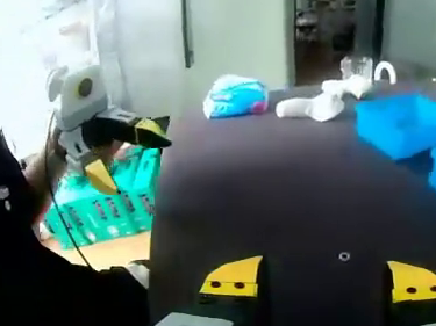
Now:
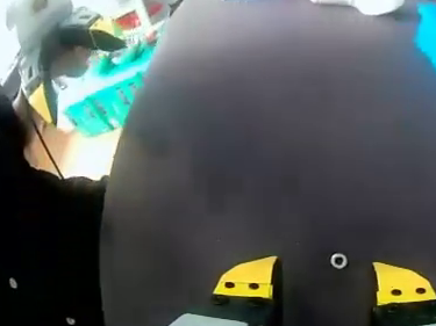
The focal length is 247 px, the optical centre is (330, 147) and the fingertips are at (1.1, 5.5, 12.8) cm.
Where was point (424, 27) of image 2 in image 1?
[360, 118]
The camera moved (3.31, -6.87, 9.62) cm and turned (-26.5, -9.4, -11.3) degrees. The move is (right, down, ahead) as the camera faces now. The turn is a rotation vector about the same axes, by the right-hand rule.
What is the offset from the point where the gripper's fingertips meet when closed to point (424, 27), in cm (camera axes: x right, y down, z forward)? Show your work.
In image 1: (360, 118)
Lens distortion: too large to triangulate
Estimated depth ≈ 24.2 cm
Right of the camera ≈ 10.7 cm
Down from the camera ≈ -13.7 cm
Offset = (right, down, depth) - fingertips = (10.7, -13.7, 24.2) - (1.1, 5.5, 12.8) = (9.6, -19.2, 11.4) cm
If I closed now, would that point be between the fingertips? no
